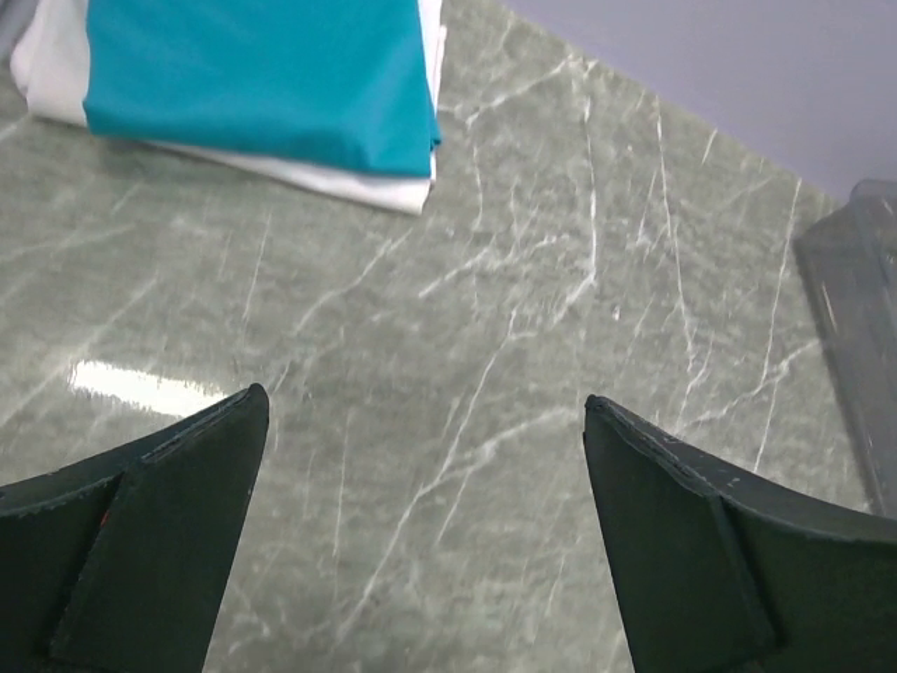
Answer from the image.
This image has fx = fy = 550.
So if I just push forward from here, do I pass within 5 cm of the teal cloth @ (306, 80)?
No

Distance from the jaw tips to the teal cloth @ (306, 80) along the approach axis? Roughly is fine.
0.30 m ahead.

